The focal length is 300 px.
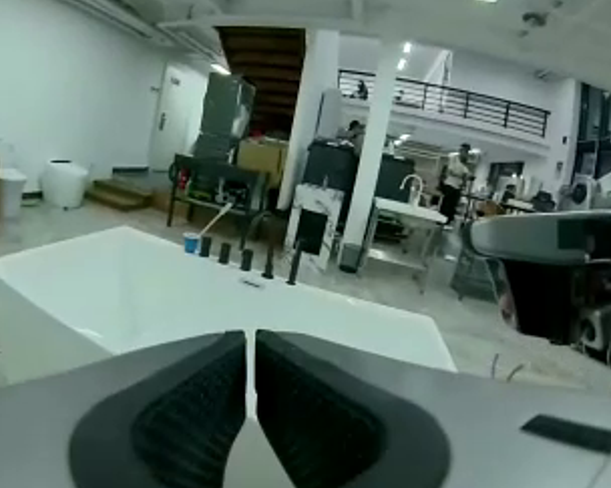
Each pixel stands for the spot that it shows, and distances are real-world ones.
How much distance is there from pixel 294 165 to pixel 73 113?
9.845ft

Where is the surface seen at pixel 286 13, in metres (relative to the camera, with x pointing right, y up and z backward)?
(-0.127, 2.793, -3.034)

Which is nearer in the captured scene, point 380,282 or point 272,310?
point 272,310

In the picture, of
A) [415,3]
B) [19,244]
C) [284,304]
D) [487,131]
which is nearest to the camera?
[284,304]

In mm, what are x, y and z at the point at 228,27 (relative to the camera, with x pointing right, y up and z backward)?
(-973, 2959, -3372)

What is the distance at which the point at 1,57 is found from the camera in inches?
68.03

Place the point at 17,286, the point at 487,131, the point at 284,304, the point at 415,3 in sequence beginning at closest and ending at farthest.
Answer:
the point at 17,286 < the point at 284,304 < the point at 415,3 < the point at 487,131

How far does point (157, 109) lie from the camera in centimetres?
446.1

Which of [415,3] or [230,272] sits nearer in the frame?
[230,272]

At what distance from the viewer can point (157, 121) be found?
4559mm

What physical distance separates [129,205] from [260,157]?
178.2 cm

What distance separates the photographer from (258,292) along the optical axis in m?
1.249

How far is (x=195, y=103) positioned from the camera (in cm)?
540.1

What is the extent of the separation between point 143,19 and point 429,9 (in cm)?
376.9

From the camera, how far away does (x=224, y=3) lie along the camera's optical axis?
2837 millimetres

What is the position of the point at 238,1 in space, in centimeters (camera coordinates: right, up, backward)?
(-71.8, 294.4, -287.8)

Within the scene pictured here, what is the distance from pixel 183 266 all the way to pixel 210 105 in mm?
3047

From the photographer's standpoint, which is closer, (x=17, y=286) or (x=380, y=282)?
(x=17, y=286)

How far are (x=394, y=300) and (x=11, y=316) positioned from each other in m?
2.853

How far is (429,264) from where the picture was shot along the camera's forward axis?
3.220 metres

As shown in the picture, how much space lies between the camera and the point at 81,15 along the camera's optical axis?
7.883ft

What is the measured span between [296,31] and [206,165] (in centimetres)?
216.7

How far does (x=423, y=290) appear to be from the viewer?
3228 millimetres
